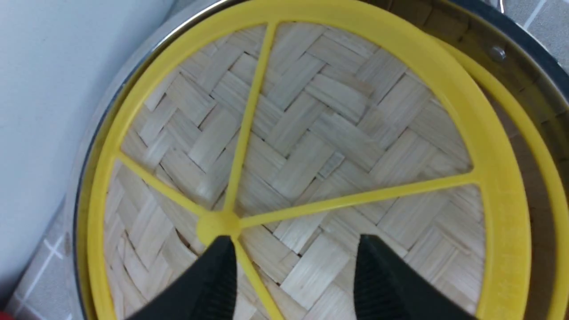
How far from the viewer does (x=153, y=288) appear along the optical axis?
0.647ft

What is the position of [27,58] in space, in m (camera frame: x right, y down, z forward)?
(-0.150, -0.062, 0.234)

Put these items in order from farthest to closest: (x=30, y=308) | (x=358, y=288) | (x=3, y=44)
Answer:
1. (x=30, y=308)
2. (x=3, y=44)
3. (x=358, y=288)

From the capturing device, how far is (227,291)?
104 millimetres

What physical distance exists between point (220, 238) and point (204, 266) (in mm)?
18

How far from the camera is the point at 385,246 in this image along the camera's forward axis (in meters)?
0.11

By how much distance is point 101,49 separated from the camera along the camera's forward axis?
271mm

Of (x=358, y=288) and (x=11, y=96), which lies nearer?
(x=358, y=288)

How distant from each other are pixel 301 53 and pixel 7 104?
0.583 feet

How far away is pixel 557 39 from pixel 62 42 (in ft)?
0.97

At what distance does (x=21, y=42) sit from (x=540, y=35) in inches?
11.69

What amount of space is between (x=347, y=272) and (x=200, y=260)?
0.09m

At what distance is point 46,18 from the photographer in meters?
0.23

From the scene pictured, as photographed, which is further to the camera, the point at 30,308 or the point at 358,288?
the point at 30,308

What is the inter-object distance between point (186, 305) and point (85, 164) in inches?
6.76

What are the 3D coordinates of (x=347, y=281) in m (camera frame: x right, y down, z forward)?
(0.027, 0.051, 0.175)

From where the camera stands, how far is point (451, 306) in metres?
0.08

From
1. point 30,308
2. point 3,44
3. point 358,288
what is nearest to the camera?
point 358,288

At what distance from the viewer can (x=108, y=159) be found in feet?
0.72

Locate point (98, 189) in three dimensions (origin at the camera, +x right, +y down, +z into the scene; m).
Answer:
(-0.103, 0.013, 0.220)

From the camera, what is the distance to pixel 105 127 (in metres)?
0.22

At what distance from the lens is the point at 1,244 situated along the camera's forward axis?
27.8 cm
